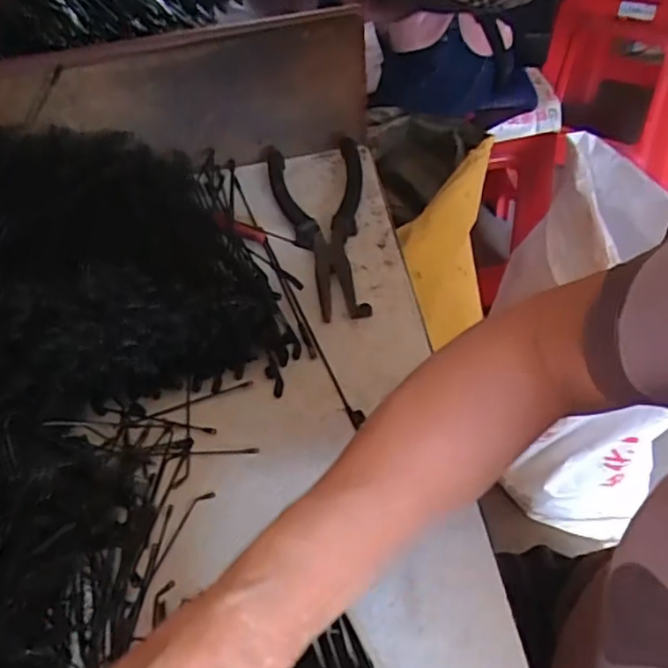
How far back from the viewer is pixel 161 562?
0.348m

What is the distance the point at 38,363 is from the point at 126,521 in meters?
0.105

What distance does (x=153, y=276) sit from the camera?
1.337 ft

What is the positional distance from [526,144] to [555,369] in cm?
81.8

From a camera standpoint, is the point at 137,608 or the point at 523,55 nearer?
the point at 137,608

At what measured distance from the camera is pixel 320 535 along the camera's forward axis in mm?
255

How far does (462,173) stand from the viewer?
2.325 ft

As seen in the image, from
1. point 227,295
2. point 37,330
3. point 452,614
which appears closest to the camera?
point 452,614

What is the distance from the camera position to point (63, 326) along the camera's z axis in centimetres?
36.7

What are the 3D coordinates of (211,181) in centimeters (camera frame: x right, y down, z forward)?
(-10.6, -13.1, 53.7)

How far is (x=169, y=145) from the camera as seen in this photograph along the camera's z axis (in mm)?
531

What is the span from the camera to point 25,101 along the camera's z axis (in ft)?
1.532

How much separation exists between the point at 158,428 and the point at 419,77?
0.687m

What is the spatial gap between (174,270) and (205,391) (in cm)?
8.4

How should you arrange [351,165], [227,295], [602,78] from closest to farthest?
1. [227,295]
2. [351,165]
3. [602,78]

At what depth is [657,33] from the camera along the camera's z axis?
1.382m

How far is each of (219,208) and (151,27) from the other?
1.175ft

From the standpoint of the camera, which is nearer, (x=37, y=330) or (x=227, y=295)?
(x=37, y=330)

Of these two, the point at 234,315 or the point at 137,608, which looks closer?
the point at 137,608

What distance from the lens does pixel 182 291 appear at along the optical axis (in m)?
0.400

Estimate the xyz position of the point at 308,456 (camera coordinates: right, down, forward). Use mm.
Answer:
(-16, 73, 375)

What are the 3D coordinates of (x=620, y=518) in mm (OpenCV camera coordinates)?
(479, 308, 1068)

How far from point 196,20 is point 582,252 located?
58.5 centimetres
